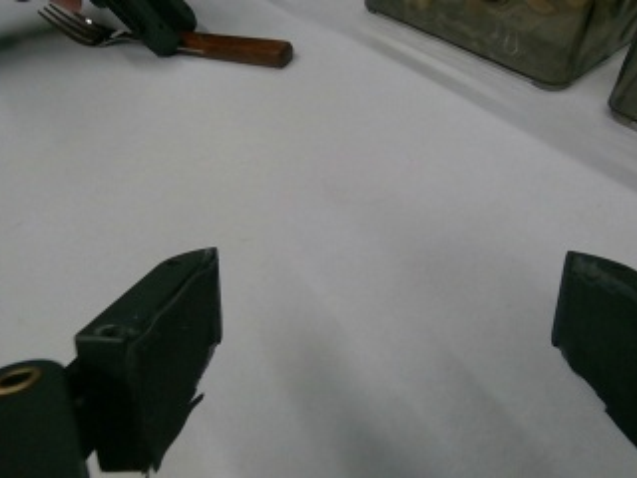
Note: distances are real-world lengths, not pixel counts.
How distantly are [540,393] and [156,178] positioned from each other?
7.15 inches

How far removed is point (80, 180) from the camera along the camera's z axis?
0.219 m

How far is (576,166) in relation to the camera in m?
0.166

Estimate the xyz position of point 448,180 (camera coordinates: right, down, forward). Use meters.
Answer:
(0.053, -0.024, 0.173)

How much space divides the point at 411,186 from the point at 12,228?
18.2 cm

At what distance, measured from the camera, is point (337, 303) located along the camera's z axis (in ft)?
0.484

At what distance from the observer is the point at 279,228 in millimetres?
174

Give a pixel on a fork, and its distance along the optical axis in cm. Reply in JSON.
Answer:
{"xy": [212, 46], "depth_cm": 26.9}

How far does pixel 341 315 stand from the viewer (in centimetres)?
14.4

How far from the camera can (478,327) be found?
13.2cm

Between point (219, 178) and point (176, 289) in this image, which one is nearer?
point (176, 289)

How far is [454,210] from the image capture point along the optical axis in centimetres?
16.3

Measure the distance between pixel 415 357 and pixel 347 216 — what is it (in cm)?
6.3

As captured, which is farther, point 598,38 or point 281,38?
point 281,38

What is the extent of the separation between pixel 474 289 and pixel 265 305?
7.1 cm

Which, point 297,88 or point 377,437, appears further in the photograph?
point 297,88

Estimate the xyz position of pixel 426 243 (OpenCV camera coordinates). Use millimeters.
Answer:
(40, 2, 156)

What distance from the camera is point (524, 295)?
13.6 cm
